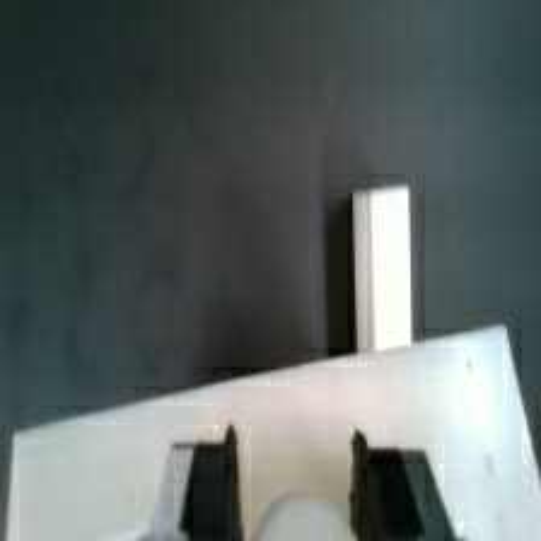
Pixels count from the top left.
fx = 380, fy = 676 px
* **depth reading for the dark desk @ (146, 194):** 8 inches.
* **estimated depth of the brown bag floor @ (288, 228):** Not in view.
